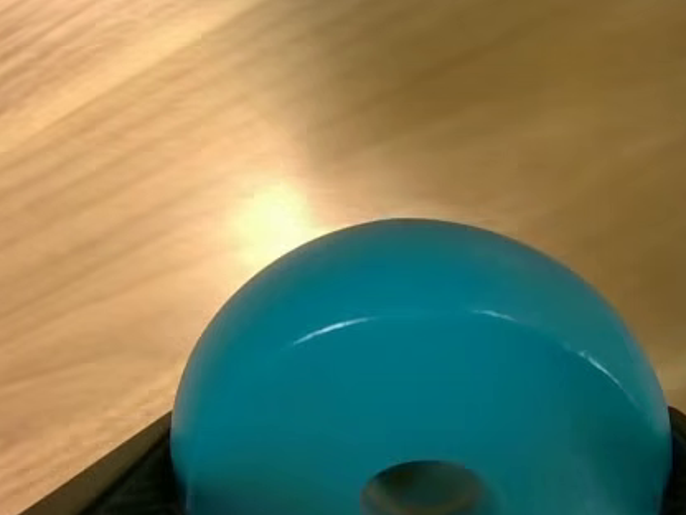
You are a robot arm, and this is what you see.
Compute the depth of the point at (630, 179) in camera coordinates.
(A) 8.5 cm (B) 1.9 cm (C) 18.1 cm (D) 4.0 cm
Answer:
C
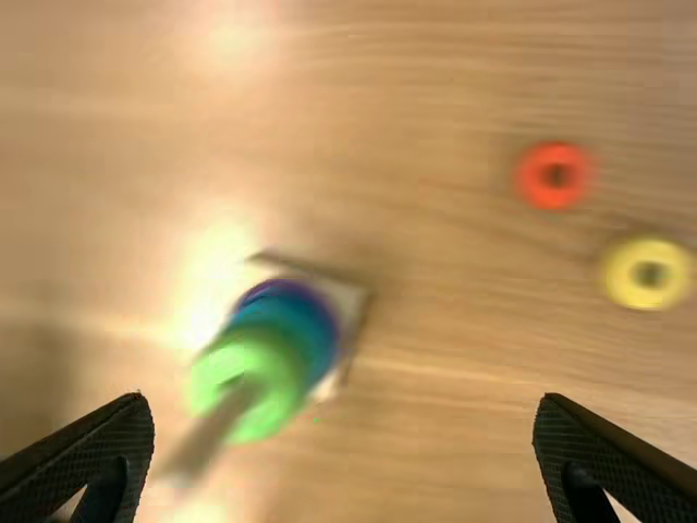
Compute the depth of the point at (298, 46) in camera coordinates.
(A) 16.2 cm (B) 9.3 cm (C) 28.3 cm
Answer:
C
